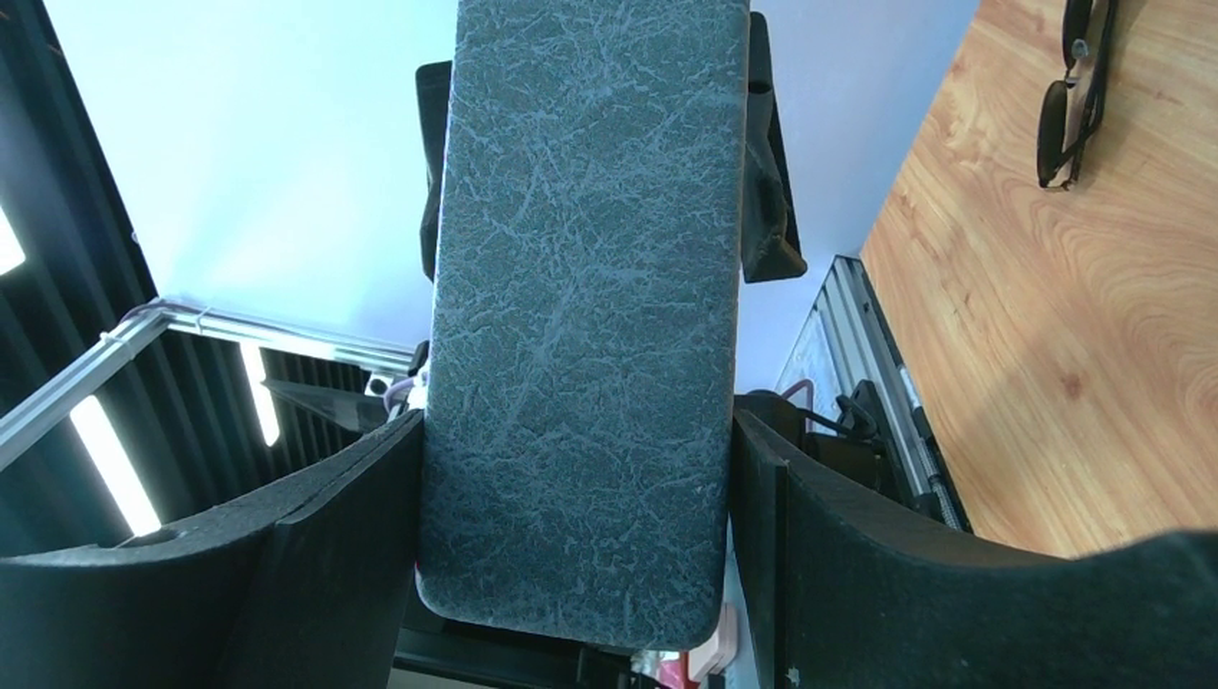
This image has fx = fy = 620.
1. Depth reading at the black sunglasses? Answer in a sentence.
The camera's distance to the black sunglasses comes out to 354 mm.
